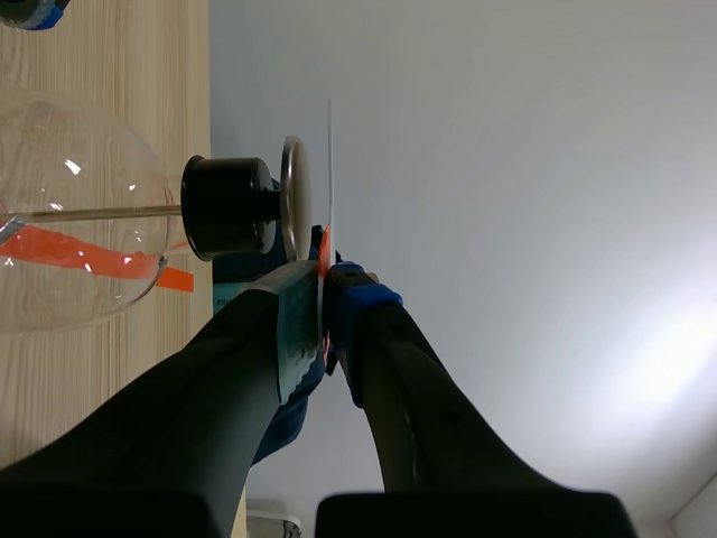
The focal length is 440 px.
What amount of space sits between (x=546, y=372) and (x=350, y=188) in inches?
35.62

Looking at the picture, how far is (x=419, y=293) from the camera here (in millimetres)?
1212

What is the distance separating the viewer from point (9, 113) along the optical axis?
222mm

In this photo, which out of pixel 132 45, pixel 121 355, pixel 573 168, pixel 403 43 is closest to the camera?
pixel 121 355

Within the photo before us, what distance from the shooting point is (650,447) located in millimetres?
1717

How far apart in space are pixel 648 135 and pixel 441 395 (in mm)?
1140

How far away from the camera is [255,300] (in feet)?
0.318

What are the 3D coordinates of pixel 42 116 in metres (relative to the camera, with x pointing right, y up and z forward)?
(-0.184, 0.085, 0.245)

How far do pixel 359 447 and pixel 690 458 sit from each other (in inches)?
53.60

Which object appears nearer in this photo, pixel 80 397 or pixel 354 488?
pixel 80 397

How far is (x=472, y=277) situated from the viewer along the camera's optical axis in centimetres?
118.1

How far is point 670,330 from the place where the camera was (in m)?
1.306

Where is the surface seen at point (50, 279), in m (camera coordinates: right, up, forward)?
(-0.179, -0.008, 0.245)

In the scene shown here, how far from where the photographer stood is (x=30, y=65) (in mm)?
240

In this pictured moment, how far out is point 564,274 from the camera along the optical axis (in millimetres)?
1176

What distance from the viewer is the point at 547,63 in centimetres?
89.4

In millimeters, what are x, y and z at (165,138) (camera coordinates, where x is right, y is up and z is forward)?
(-188, 120, 409)

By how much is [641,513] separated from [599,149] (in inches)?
79.09

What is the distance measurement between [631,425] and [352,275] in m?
1.887

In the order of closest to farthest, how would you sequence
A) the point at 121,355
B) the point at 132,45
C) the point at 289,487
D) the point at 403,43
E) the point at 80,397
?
1. the point at 80,397
2. the point at 121,355
3. the point at 132,45
4. the point at 403,43
5. the point at 289,487

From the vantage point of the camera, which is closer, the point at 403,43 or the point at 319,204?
the point at 403,43

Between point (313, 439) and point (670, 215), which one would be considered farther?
point (313, 439)

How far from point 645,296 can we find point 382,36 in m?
1.002
